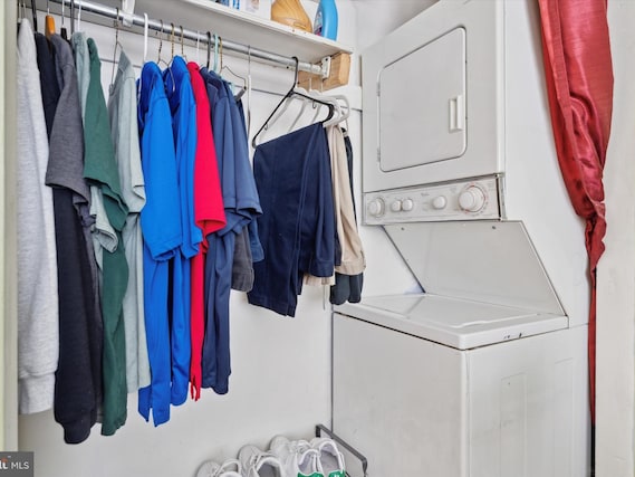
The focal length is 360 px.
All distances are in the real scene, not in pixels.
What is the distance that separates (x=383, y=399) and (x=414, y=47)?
1.57 metres

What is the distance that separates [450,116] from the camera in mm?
1432

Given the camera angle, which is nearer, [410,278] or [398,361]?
[398,361]

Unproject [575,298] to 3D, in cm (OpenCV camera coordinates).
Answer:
(111, 26, 155)

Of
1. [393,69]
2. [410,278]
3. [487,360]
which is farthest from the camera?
[410,278]

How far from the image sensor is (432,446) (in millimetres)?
1356

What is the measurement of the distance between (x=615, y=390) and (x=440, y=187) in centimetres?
113

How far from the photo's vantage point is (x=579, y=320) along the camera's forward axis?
1570 millimetres

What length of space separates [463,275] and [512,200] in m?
0.58

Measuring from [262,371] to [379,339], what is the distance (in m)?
0.62

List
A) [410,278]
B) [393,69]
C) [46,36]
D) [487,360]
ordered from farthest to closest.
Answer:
[410,278] > [393,69] > [487,360] > [46,36]

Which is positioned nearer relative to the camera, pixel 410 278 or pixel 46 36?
pixel 46 36

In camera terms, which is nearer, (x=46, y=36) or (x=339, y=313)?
(x=46, y=36)

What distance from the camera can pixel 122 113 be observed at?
98 cm

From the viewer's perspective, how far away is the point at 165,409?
101cm

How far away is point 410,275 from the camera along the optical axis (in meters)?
2.14

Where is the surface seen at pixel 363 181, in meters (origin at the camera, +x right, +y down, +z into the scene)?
(0.25, -0.31, 1.96)

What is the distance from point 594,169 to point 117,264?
5.87 feet

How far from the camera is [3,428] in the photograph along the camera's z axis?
51cm

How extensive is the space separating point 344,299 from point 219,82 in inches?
34.5

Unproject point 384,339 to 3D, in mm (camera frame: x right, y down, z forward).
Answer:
(295, 443, 1582)

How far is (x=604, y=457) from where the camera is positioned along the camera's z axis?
155 centimetres

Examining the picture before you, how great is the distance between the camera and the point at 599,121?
1.51 metres
